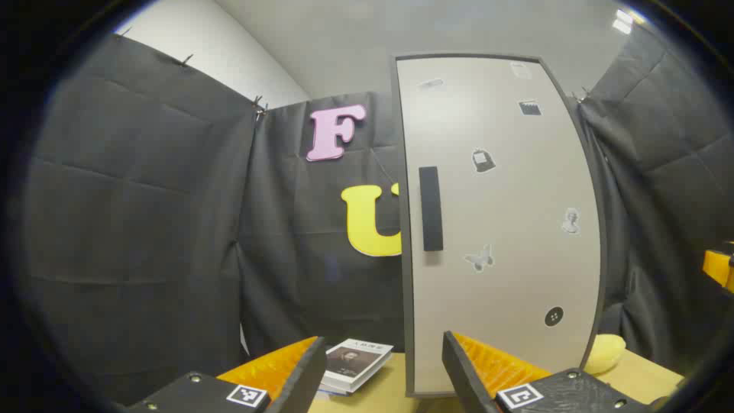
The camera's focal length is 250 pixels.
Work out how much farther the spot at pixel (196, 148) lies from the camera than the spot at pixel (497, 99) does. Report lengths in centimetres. 54.3
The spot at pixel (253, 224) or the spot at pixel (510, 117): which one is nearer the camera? spot at pixel (510, 117)
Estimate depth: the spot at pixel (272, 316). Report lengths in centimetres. 98.3
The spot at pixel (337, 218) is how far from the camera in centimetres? 105.3
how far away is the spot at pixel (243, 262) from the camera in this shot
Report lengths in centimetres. 104.9
